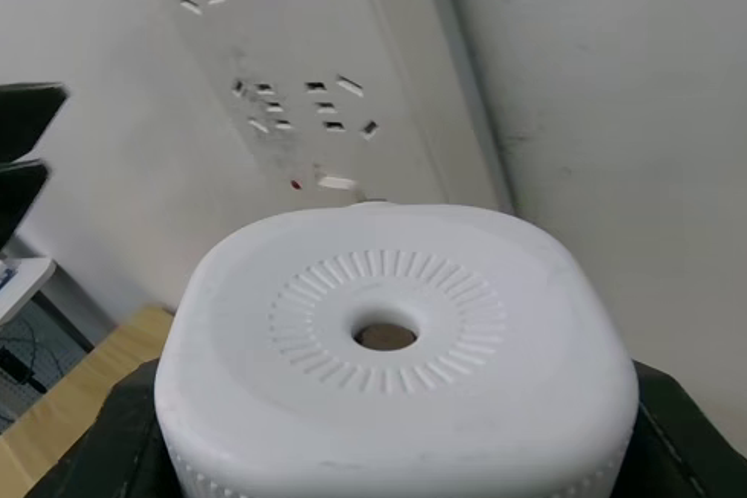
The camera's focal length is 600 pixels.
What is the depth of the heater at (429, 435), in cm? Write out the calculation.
Actual size ≈ 5.0 cm
Edges: (164, 435), (631, 435)
Size in the image = 631 − 164 = 467 px
Depth = focal length × actual size / size in the image = 600 × 5.0 / 467 = 6.4 cm
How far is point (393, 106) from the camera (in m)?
0.155
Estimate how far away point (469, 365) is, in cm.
6.8
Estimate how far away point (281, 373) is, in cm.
6.8
